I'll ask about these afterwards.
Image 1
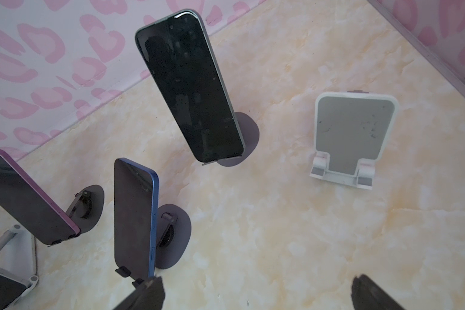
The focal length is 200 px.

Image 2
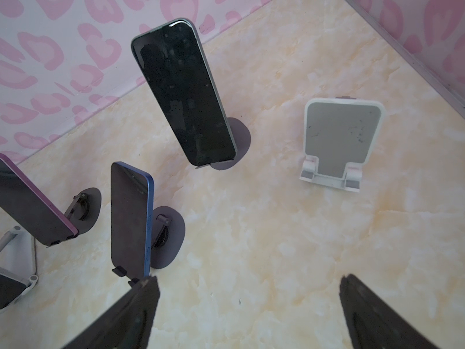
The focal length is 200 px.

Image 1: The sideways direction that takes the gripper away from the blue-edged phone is right.
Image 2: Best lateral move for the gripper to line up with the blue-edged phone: left.
